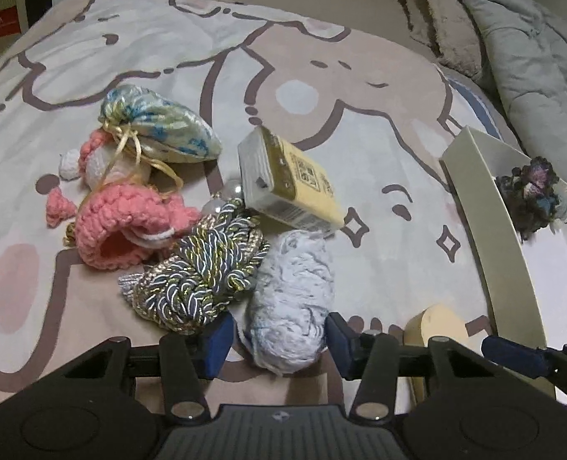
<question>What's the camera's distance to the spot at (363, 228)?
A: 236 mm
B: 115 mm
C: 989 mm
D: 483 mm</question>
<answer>A</answer>
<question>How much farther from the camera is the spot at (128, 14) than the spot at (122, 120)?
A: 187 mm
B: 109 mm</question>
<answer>A</answer>
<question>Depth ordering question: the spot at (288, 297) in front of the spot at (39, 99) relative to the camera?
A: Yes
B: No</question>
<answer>A</answer>
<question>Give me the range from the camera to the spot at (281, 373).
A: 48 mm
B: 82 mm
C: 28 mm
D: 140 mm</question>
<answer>D</answer>
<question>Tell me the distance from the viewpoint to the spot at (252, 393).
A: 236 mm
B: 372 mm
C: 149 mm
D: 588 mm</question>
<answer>C</answer>
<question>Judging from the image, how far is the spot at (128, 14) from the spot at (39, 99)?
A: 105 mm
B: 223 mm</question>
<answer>B</answer>
